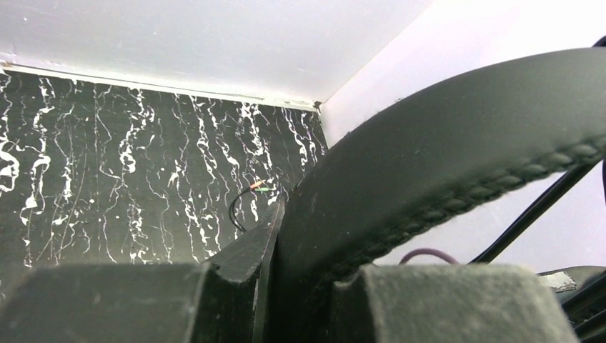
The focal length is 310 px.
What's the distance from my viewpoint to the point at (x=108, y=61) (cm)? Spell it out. sixty-two centimetres
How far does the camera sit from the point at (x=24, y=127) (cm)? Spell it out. fifty-two centimetres
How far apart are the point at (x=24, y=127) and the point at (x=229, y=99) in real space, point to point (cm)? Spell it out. forty-one centimetres
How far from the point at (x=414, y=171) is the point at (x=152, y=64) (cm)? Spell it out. seventy-two centimetres
